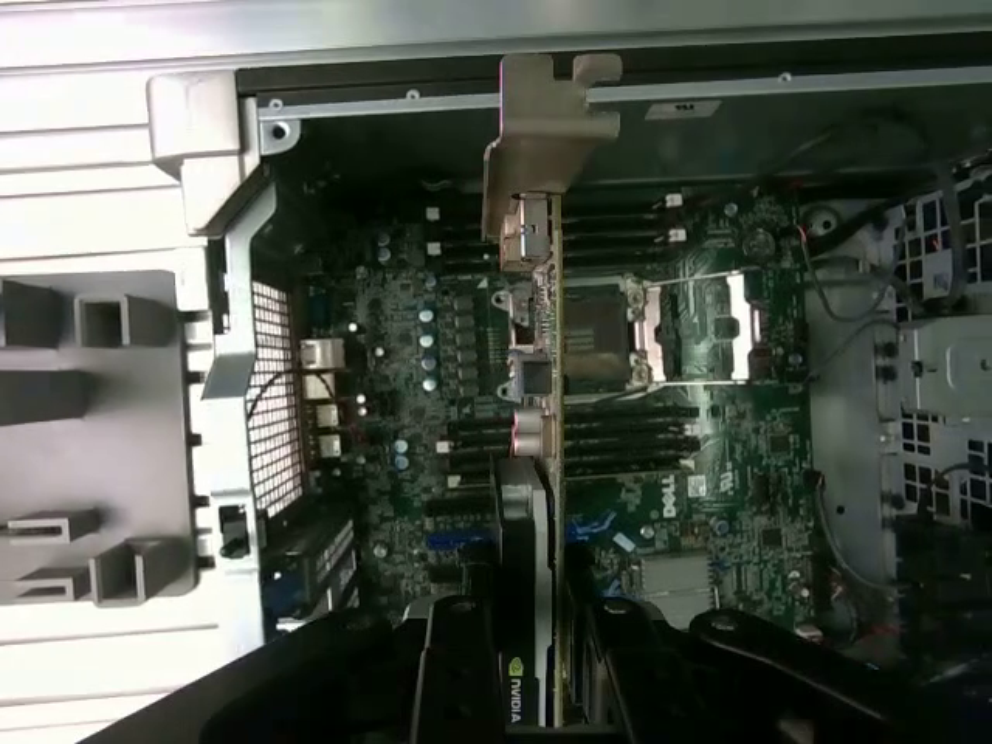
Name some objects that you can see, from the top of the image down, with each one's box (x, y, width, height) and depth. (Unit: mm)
- green motherboard: [305, 194, 512, 434]; 369 mm
- gray plastic tray: [0, 271, 195, 333]; 384 mm

